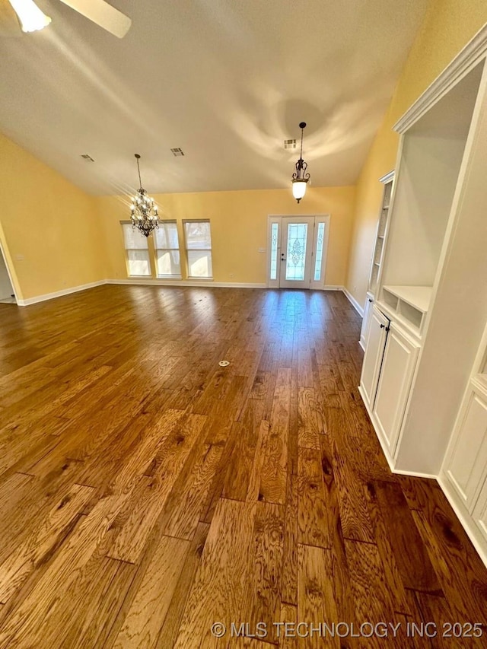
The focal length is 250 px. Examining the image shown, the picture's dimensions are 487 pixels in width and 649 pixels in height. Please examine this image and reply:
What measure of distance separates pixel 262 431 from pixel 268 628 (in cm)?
110

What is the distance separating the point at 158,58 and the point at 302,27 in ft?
5.91

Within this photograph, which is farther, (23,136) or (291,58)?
(23,136)

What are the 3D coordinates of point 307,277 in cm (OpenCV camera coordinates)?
(184, -135, 723)

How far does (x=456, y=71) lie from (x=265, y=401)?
2.41 meters

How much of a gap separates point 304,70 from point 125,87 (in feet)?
8.53

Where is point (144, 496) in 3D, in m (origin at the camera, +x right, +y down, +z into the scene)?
(-0.60, 1.04, 1.53)

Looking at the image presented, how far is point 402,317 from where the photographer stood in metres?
1.80

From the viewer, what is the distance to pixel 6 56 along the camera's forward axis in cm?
343

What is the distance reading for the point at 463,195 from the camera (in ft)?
3.91

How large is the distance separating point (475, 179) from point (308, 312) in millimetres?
4076

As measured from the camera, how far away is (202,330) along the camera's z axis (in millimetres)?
4227

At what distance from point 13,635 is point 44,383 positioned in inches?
86.8

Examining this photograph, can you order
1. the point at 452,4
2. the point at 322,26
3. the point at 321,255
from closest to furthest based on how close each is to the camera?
1. the point at 452,4
2. the point at 322,26
3. the point at 321,255

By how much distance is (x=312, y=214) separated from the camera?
6.71m

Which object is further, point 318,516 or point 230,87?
point 230,87

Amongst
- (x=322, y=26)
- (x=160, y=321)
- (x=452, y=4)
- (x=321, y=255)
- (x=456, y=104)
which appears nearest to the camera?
(x=456, y=104)

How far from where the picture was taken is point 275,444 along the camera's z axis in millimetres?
1914

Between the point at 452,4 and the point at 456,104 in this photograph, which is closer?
the point at 456,104

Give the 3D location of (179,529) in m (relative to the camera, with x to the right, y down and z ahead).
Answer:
(-0.34, 1.10, 1.36)

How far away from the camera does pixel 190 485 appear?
1.60m

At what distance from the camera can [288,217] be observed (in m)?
6.84

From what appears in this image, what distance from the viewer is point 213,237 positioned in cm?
741
